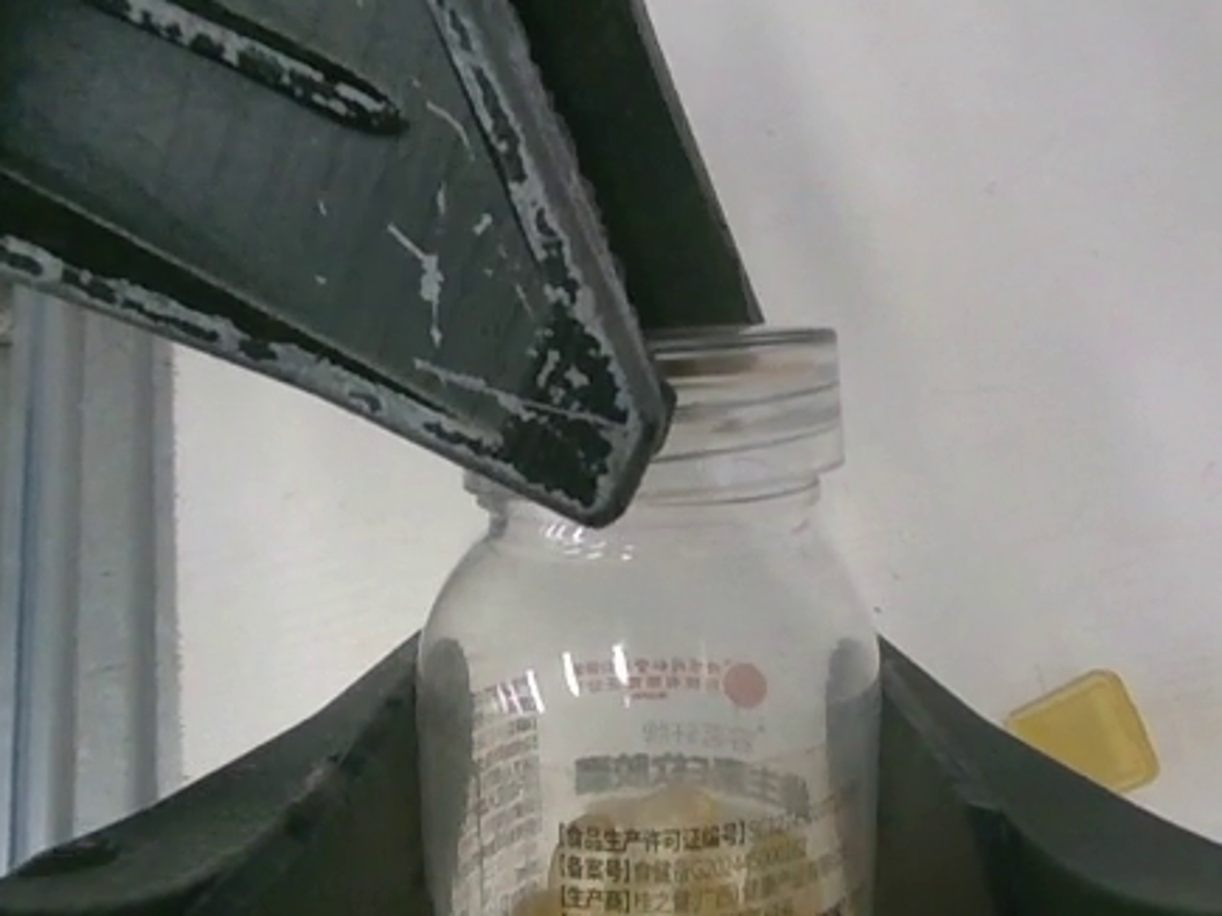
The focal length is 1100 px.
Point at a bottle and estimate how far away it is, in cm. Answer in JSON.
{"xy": [650, 687], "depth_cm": 10.5}
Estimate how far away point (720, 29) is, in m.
0.42
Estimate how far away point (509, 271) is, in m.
0.09
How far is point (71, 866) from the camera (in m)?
0.07
